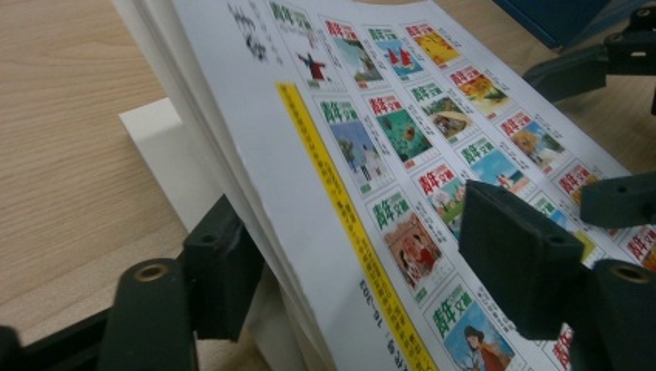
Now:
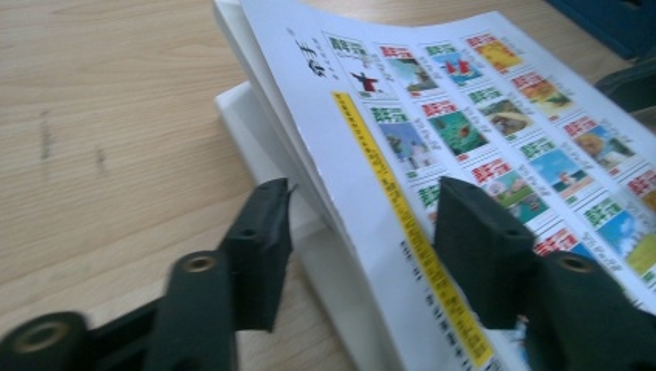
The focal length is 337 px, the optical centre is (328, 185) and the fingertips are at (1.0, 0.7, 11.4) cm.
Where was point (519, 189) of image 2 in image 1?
[462, 198]
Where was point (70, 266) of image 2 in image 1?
out of view
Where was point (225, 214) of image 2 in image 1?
[142, 254]
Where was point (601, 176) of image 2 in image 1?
[536, 176]
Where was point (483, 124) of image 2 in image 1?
[426, 125]
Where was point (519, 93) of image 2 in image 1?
[458, 90]
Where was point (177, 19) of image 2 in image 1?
[63, 10]
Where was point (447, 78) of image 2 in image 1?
[391, 69]
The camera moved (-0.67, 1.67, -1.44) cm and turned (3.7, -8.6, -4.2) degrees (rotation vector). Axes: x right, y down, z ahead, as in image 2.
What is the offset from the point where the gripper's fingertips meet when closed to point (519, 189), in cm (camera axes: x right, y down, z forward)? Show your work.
Same point in image 1: (462, 198)
Lens distortion: small
With the camera's turn undone = (462, 198) rotated by (-3.7, 8.6, 4.2) degrees = (523, 234)
Shift in y = 234 - 189 = 45 px
Pixels from centre = 234 - 185 = 49 px
Depth = (focal length × move down - pixels from centre × move ahead) / shift = (337 × 1.67 - 49 × (-1.44)) / 45 = (562.79 - (-70.56)) / 45 = 633.35 / 45 = 14.1 cm
Right of the camera = (x - centre x) × depth / focal length = (519 - 328) × 14.1 / 337 = 8.0 cm
Down from the camera = (y - centre y) × depth / focal length = (189 - 185) × 14.1 / 337 = 0.2 cm
From the fingertips = (right, down, depth) - fingertips = (8.0, 0.2, 14.1) - (1.0, 0.7, 11.4) = (7.0, -0.5, 2.7) cm
Between the fingers? no
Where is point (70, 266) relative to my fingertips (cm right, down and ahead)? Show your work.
Same point in image 1: out of view, so can't triangulate
Depth by eye ≈ 12.4 cm
Right of the camera = (x - centre x) × depth / focal length = (70 - 328) × 12.4 / 337 = -9.5 cm
Down from the camera = (y - centre y) × depth / focal length = (266 - 185) × 12.4 / 337 = 3.0 cm
From the fingertips = (right, down, depth) - fingertips = (-9.5, 3.0, 12.4) - (1.0, 0.7, 11.4) = (-10.5, 2.3, 1.0) cm
Between the fingers? no
